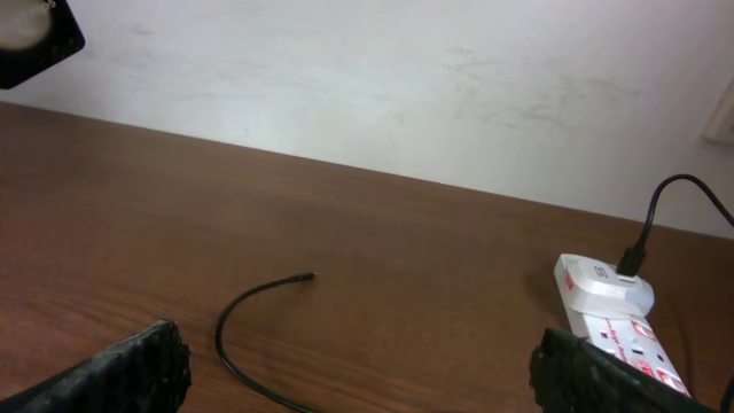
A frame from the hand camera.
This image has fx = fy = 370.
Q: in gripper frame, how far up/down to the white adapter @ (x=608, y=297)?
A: Down by 0.137 m.
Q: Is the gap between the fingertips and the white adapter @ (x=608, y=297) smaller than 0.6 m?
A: Yes.
